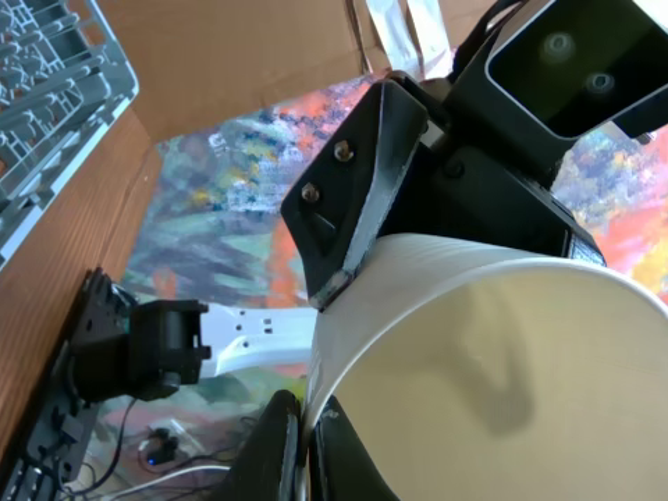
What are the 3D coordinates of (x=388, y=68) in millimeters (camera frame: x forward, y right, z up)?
(823, 98, 328)

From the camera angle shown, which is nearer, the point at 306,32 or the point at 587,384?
the point at 587,384

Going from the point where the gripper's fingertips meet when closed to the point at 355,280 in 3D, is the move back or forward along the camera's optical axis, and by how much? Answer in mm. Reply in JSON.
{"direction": "forward", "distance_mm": 27}

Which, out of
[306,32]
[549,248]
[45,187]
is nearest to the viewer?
[549,248]

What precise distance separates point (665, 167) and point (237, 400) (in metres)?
1.284

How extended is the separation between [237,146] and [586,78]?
31.71 inches

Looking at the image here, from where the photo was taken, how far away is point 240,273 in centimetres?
109.9

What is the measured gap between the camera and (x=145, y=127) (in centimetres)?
83.9

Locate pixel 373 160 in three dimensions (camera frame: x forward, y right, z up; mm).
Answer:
(140, 12, 28)

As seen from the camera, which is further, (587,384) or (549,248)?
(549,248)

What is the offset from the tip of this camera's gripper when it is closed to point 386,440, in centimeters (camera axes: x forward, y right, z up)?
(3.6, 2.2, -2.1)

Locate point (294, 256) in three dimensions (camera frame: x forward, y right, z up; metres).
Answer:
(1.079, -0.097, -0.015)

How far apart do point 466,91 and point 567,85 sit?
0.113 feet

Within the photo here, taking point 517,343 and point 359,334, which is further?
point 517,343

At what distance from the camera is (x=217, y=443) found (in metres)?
1.550

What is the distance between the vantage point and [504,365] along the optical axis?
0.131m

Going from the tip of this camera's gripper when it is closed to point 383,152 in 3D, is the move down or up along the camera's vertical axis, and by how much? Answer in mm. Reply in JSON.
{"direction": "up", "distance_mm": 65}

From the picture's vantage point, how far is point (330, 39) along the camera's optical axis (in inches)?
30.76

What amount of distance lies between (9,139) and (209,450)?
138.6 centimetres

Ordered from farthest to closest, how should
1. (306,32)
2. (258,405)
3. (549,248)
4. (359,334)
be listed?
(258,405) → (306,32) → (549,248) → (359,334)

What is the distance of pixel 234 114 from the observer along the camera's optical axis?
843 mm

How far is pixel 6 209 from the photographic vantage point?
37.6 centimetres

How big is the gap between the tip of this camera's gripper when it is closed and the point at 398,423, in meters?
0.049

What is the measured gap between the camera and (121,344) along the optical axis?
16.72 inches

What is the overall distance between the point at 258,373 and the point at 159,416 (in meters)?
0.395

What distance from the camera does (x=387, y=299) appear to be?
89 mm

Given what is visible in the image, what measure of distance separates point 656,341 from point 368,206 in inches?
2.93
